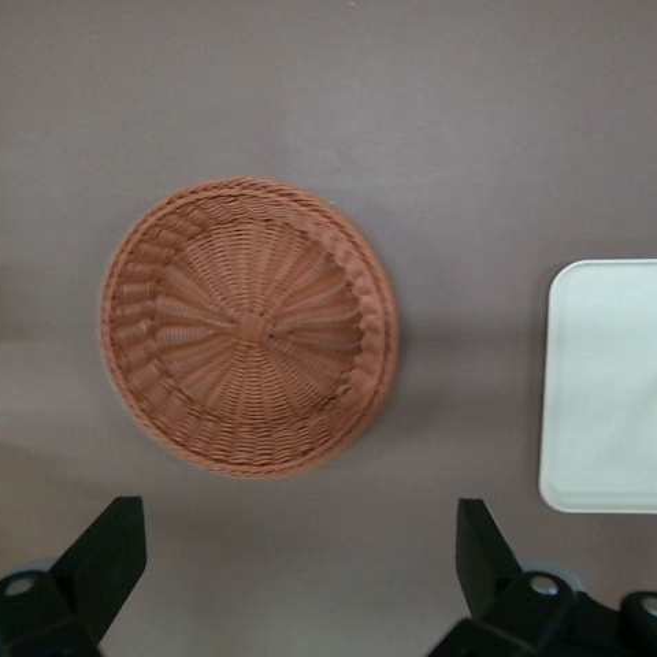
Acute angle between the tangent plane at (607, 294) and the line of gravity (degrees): 89
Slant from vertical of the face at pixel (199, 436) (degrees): 35
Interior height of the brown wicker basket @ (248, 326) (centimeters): 4.6
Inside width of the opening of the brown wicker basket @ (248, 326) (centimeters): 27.5
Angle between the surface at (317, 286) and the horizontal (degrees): 2
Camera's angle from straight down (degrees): 12
